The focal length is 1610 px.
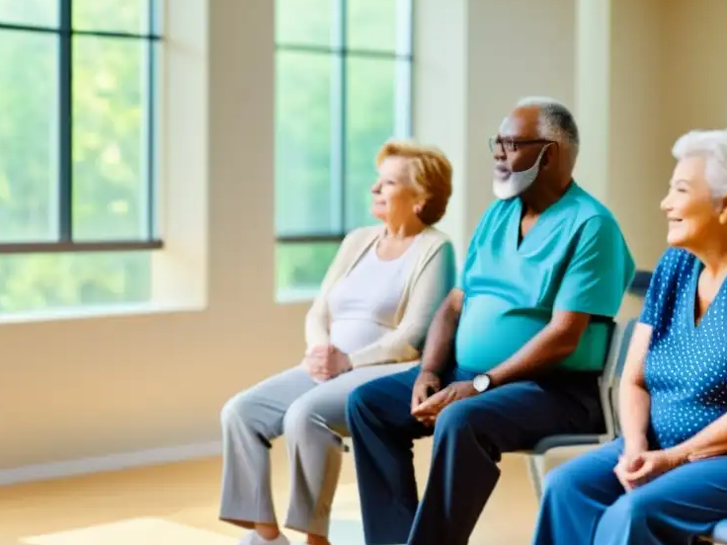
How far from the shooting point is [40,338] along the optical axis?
617 cm

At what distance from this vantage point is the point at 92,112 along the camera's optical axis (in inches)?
261

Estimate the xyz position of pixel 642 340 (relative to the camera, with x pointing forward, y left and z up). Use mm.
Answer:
(3586, -620, -150)

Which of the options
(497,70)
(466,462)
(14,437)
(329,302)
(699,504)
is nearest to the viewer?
(699,504)

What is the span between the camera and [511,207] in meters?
4.39

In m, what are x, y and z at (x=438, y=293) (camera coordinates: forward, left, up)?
(4.64, -0.21, -0.06)

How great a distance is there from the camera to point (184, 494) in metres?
5.89

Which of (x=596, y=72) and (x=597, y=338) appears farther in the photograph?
(x=596, y=72)

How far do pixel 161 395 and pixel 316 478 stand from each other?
87.8 inches

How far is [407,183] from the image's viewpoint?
4.76 metres

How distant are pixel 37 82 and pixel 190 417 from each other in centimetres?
152

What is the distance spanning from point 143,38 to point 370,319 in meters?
2.52

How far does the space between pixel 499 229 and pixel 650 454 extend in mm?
1118

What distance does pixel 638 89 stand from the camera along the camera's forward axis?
29.0 ft

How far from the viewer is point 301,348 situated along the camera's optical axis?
7.15 meters

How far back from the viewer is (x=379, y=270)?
4.77m

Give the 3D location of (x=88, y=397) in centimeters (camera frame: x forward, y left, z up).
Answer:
(637, 109, -49)

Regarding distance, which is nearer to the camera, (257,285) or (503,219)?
(503,219)

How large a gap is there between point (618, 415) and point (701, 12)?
514cm

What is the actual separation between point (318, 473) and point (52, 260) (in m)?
2.45

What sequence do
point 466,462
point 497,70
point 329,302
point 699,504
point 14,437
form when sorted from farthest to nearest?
point 497,70, point 14,437, point 329,302, point 466,462, point 699,504

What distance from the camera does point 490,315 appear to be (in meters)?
4.31

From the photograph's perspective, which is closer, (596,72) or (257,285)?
(257,285)
